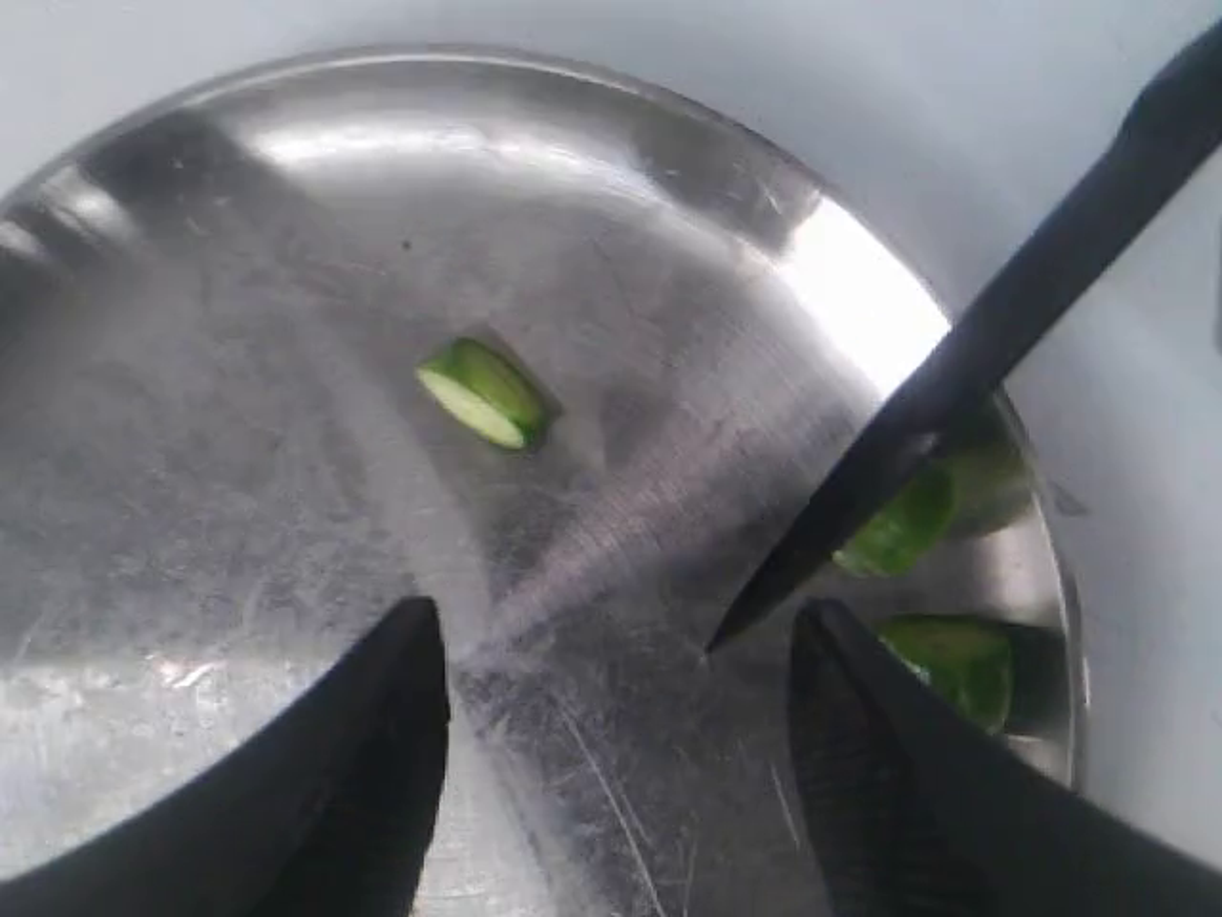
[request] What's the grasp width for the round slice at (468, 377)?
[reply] 1.6 cm
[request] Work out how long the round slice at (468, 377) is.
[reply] 2.6 cm
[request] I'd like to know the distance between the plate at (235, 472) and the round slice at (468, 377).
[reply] 5.7 cm
